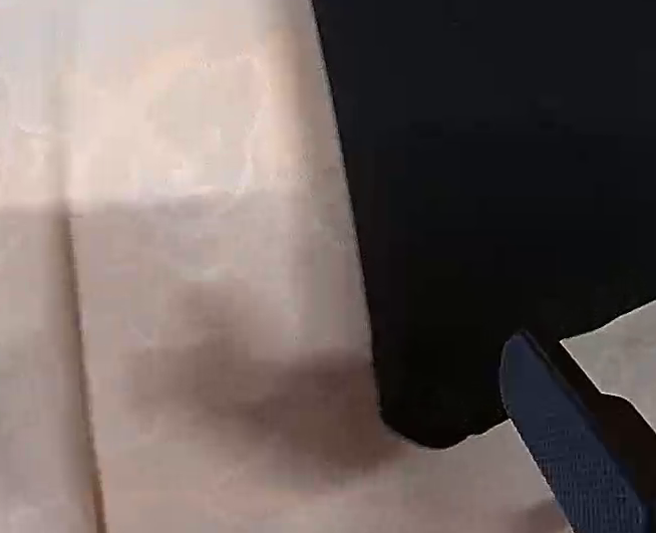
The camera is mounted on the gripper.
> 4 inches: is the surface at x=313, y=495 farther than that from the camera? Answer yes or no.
yes
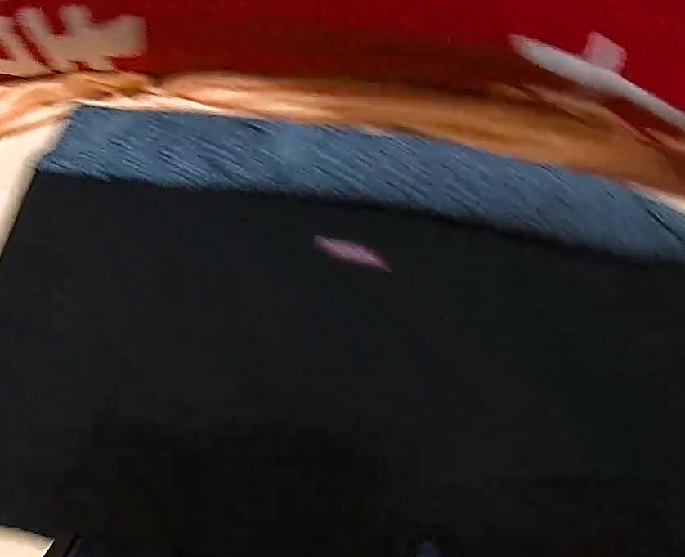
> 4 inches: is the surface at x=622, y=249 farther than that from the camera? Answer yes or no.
yes
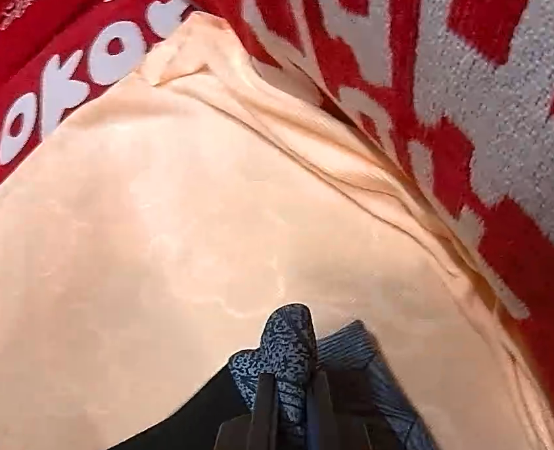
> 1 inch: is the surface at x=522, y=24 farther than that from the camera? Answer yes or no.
yes
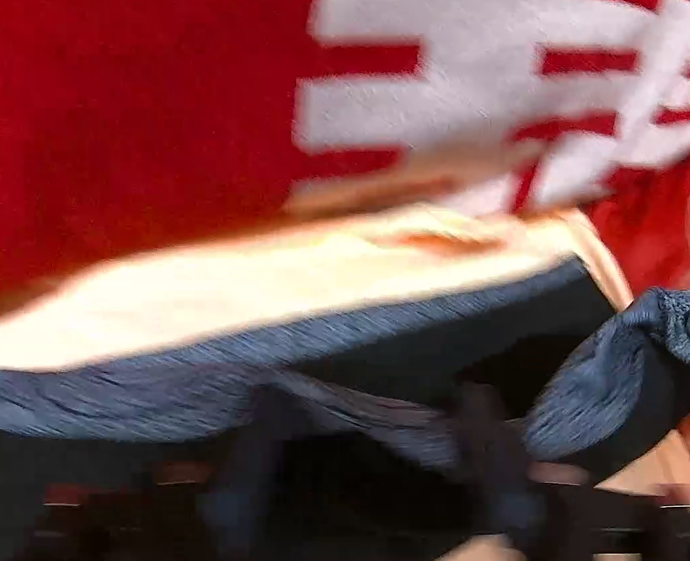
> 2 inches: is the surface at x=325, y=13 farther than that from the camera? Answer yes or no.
yes
